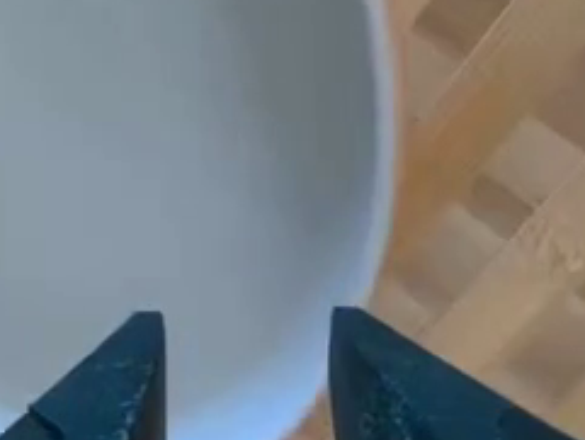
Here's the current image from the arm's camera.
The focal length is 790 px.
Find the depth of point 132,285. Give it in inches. 7.1 inches
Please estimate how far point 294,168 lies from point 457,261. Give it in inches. 7.9 inches
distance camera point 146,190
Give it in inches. 6.8 inches
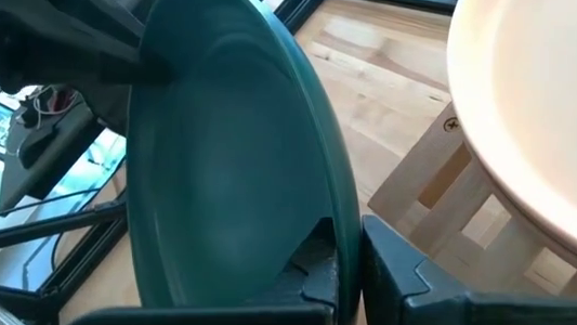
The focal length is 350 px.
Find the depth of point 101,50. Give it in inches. 7.1 inches
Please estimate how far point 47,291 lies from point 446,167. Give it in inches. 27.8 inches
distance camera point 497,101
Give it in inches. 4.9 inches
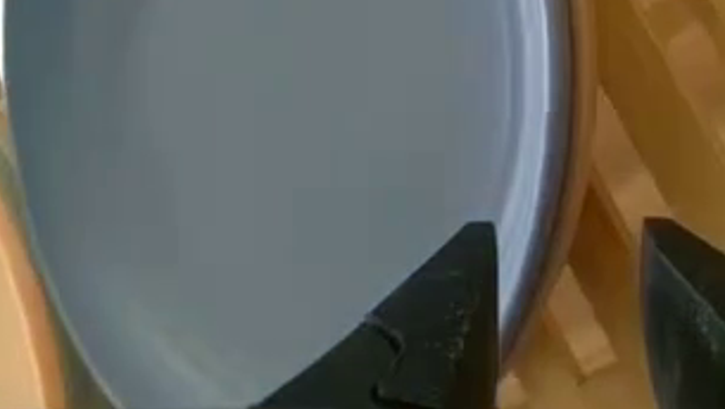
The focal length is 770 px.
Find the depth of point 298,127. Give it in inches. 8.1 inches
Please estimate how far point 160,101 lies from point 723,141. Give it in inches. 6.5 inches
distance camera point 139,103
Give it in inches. 9.7 inches
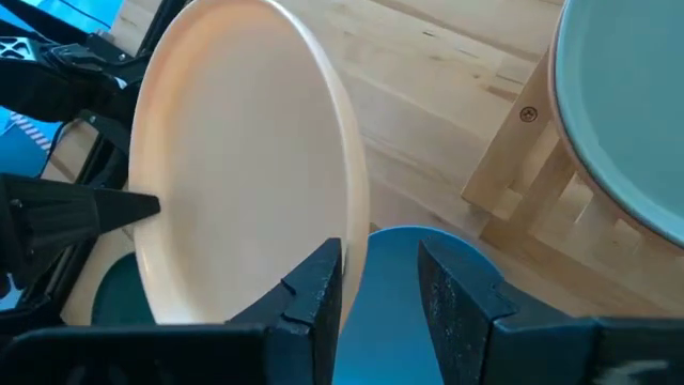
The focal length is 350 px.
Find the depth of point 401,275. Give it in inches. 14.1 inches
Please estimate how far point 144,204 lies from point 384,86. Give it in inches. 10.9 inches
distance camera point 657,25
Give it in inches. 5.9 inches
